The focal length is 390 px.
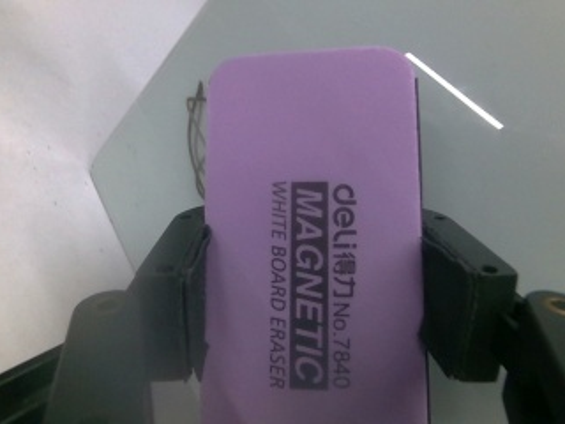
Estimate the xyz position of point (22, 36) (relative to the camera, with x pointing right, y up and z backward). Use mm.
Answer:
(-166, 112, -239)

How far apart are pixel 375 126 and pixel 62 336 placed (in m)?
0.13

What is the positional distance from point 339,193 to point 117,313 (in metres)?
0.04

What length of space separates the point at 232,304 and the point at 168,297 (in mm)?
16

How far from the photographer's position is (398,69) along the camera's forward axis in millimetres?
79

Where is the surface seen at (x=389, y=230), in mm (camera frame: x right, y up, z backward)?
(20, -4, -74)

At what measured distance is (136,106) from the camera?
175 millimetres

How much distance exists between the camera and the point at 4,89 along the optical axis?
0.20 m

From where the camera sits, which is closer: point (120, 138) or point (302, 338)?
point (302, 338)

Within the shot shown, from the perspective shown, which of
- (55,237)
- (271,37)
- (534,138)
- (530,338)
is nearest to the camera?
(530,338)

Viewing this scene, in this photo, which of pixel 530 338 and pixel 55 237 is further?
pixel 55 237

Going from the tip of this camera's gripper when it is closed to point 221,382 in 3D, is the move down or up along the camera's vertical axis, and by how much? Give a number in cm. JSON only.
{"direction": "down", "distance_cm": 2.8}

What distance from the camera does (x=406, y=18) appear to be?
0.12 meters

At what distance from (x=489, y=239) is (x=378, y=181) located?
0.04 m

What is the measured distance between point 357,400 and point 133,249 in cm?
12.6

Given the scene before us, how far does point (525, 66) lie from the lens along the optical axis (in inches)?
3.97

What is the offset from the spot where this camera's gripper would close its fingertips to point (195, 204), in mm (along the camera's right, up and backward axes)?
(-40, 10, -38)

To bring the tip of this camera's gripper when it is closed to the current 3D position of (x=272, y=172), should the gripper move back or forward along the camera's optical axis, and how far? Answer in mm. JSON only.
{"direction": "back", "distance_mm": 34}

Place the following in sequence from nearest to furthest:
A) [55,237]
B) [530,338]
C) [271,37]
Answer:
1. [530,338]
2. [271,37]
3. [55,237]

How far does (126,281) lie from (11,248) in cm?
4.6

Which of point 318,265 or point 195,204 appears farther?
point 195,204

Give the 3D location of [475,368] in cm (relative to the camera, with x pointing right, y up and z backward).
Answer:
(3.3, -2.7, -6.7)

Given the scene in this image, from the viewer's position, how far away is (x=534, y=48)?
0.329 ft

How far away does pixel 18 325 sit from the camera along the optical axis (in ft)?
0.44

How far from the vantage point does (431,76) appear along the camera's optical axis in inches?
4.41

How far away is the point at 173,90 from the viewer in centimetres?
16.3

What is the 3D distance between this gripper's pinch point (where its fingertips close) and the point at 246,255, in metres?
0.04
